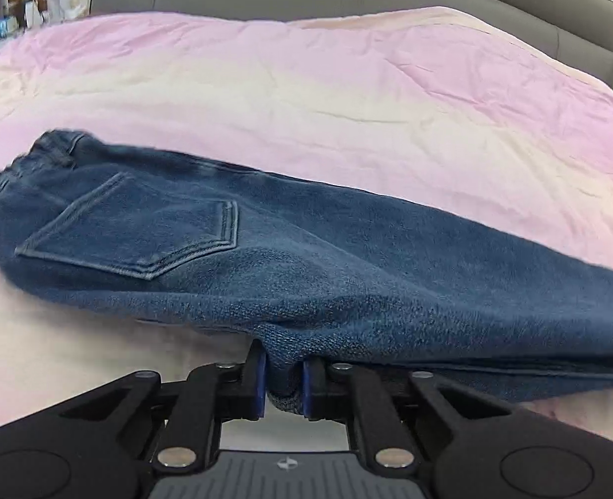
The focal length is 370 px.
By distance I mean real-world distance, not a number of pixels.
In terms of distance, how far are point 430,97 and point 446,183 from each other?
0.283 metres

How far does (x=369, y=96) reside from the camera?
0.603 metres

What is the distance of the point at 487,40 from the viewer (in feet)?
2.622

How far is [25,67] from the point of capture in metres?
0.560

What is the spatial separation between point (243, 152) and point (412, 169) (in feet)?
0.717

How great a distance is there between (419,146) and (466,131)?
0.138 metres

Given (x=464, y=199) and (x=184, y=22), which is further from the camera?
(x=184, y=22)

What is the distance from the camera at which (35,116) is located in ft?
1.453

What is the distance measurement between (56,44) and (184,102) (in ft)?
1.623

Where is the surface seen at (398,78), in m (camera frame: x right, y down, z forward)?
(0.189, -0.349, 0.684)

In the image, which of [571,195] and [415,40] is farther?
[415,40]

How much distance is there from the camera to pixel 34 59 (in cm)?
58.4

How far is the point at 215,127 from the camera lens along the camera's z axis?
46.8 centimetres

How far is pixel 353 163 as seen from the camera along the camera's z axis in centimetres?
45.4

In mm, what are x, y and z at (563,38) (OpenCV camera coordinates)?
(916, -755, 913)

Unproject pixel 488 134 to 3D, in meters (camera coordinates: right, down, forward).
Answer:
(0.325, -0.208, 0.582)

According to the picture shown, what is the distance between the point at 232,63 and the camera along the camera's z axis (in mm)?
626

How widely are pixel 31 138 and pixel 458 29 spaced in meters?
1.012

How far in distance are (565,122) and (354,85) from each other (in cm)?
51.9

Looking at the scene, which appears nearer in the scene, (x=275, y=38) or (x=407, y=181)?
(x=407, y=181)

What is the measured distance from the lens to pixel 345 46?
0.775 meters
